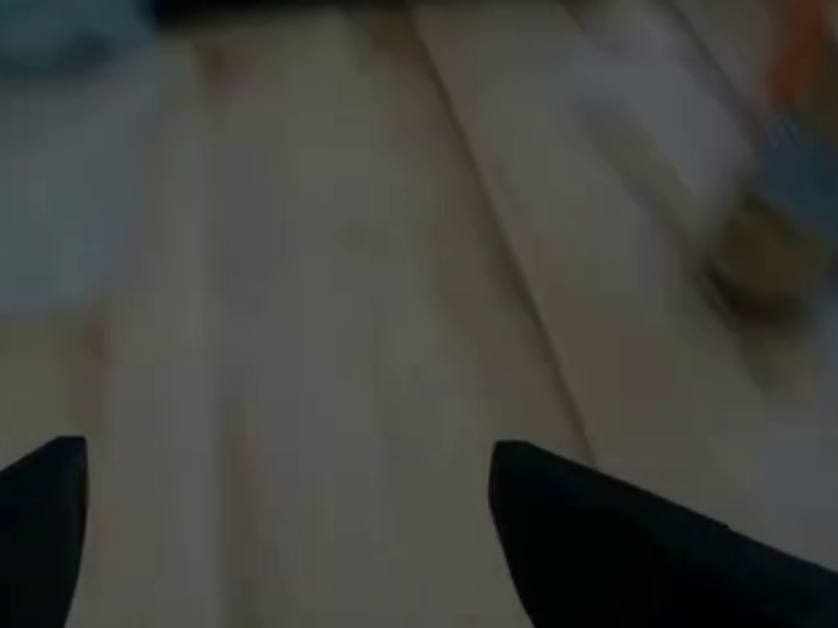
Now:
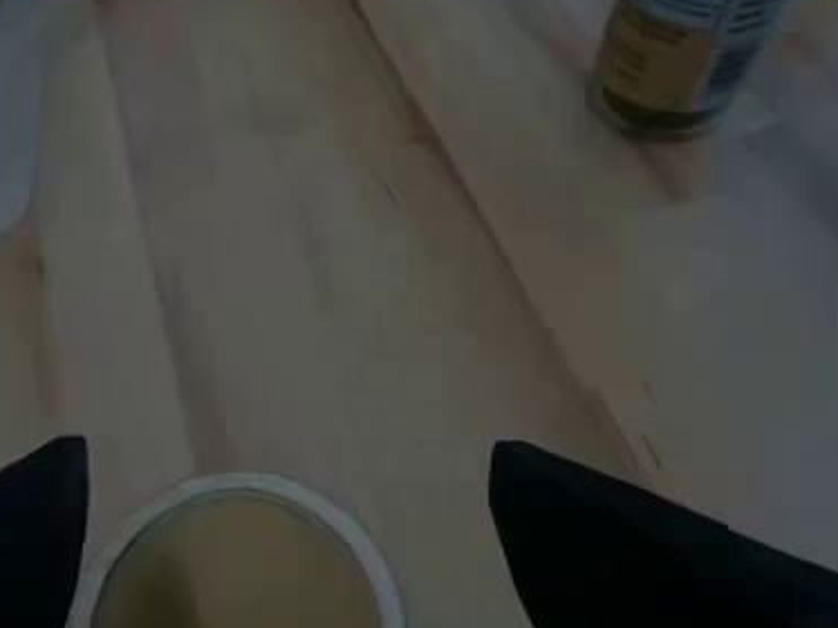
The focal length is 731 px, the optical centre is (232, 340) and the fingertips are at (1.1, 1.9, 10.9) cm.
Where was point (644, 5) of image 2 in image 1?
[764, 198]
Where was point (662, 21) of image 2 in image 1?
[780, 216]
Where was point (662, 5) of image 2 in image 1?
[783, 201]
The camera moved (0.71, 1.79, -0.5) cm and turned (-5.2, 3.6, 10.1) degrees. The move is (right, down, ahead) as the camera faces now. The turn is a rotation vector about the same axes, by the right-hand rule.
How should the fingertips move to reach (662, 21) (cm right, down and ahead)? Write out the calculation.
In image 1: (780, 216)
Lens distortion: small
Without the rotation = (780, 216) rotated by (5.2, -3.6, -10.1) degrees = (689, 64)
Shift in y = 64 - 21 = 43 px
Pixels from centre = 64 - 340 = -276 px
Depth = (focal length · move down - pixels from centre · move ahead) / shift = (731 · 1.79 - (-276) · (-0.5)) / 43 = (1308.49 - 138) / 43 = 1170.49 / 43 = 27.2 cm
Right of the camera ≈ 16.2 cm
Down from the camera ≈ -12.0 cm
From the fingertips = (right, down, depth) - fingertips = (16.2, -12.0, 27.2) - (1.1, 1.9, 10.9) = (15.1, -13.9, 16.3) cm
Between the fingers? no
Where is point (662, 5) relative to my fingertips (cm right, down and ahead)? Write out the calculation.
In image 1: (783, 201)
Lens distortion: small
Without the rotation = (783, 201) rotated by (5.2, -3.6, -10.1) degrees = (690, 49)
Shift in y = 49 - 5 = 44 px
Pixels from centre = 49 - 340 = -291 px
Depth = (focal length · move down - pixels from centre · move ahead) / shift = (731 · 1.79 - (-291) · (-0.5)) / 44 = (1308.49 - 145.5) / 44 = 1162.99 / 44 = 26.4 cm
Right of the camera ≈ 15.7 cm
Down from the camera ≈ -12.3 cm
From the fingertips = (right, down, depth) - fingertips = (15.7, -12.3, 26.4) - (1.1, 1.9, 10.9) = (14.6, -14.2, 15.5) cm
Between the fingers? no
